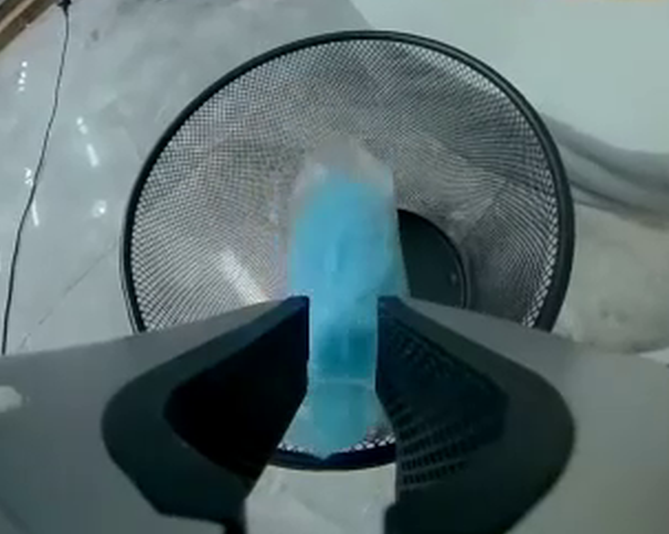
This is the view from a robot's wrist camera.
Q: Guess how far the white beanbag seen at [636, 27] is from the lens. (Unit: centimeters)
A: Looks like 19.5 centimeters.
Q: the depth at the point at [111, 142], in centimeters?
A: About 61.3 centimeters from the camera.
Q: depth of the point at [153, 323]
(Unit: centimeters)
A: Estimated at 18.4 centimeters.
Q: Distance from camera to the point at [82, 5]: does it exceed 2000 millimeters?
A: no
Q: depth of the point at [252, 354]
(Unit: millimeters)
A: Estimated at 92 millimeters.
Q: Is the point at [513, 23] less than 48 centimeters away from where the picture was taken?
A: yes
